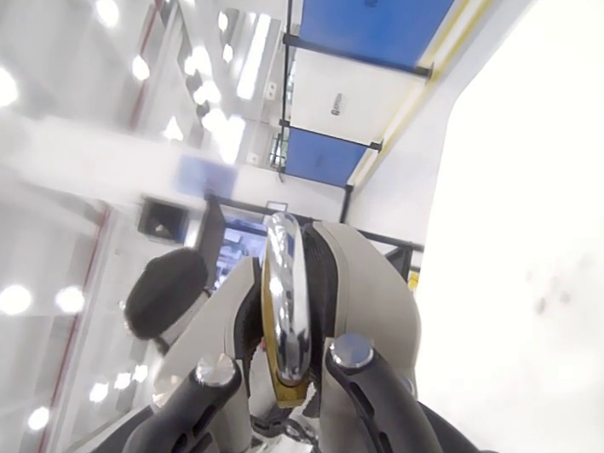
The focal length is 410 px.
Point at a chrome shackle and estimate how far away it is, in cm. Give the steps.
Position in the image: (284, 293)
Endpoints: (262, 311), (310, 308)
Apparent size = √((310 − 262)² + (311 − 308)²) = 48 px
Actual size ≈ 1.2 cm
Distance = focal length × actual size / apparent size = 410 × 1.2 / 48 = 10.2 cm
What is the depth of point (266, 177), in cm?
487.5
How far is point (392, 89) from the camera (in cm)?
344.4
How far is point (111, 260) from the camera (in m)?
4.539
